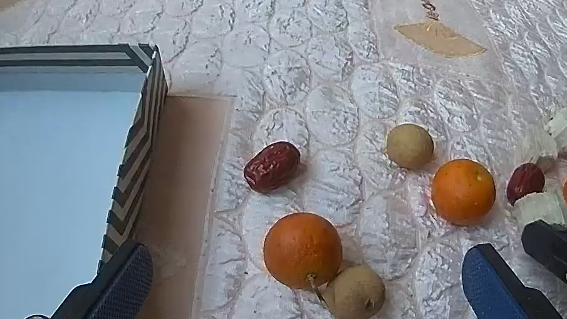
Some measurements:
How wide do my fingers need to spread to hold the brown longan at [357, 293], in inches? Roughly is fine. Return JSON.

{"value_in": 1}

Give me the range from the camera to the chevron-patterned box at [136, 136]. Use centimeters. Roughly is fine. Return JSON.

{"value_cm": 16}

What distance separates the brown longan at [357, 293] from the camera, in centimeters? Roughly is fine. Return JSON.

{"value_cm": 15}

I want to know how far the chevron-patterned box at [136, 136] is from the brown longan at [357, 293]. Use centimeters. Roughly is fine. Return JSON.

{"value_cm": 12}

